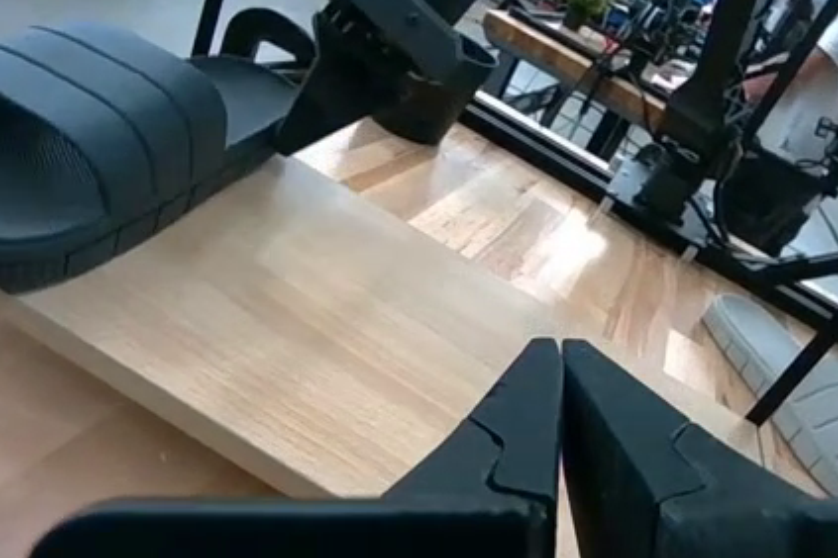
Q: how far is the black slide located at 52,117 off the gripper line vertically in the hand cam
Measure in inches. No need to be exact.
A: 1 in up
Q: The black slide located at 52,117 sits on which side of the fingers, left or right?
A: left
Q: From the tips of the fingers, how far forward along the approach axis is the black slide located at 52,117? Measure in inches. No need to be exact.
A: 5 in
